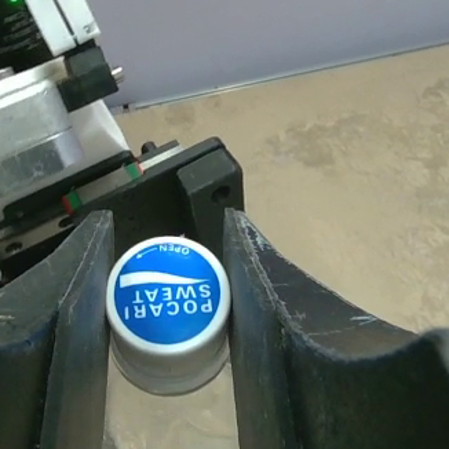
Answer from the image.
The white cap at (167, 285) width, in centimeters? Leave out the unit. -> 2.6
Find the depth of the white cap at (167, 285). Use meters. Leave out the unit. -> 0.119
